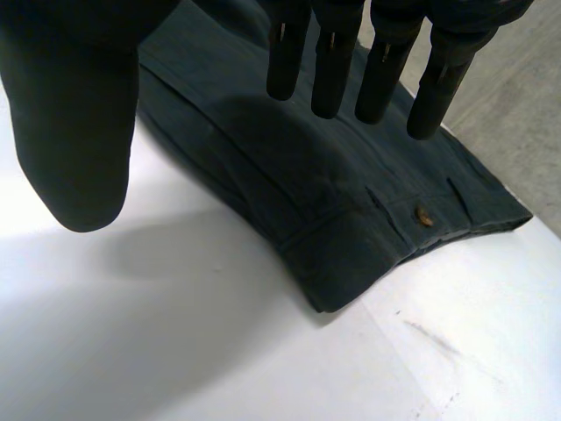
What's the depth to the point at <558, 216>?
(A) 260 millimeters (B) 558 millimeters
B
Which of the point at <558, 260> and the point at <479, 53> is the camera farther from?
(A) the point at <558, 260> (B) the point at <479, 53>
B
Work out how far the point at <495, 140> is from the camera's viewpoint.
(A) 609 millimeters (B) 1204 millimeters
A
What's the depth to the point at <524, 110>?
(A) 816 millimeters (B) 574 millimeters
B
